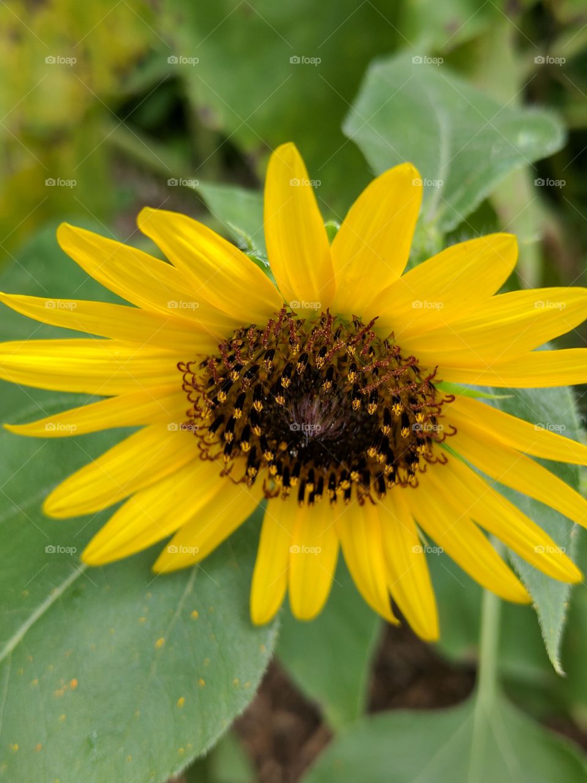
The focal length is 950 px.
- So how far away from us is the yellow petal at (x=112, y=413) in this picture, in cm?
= 15.7
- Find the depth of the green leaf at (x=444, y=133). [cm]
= 19.9
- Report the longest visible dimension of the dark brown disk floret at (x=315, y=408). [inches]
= 1.9
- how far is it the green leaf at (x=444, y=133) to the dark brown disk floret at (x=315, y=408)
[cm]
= 7.3
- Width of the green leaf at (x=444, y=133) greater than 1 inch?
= yep
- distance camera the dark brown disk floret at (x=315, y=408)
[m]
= 0.163
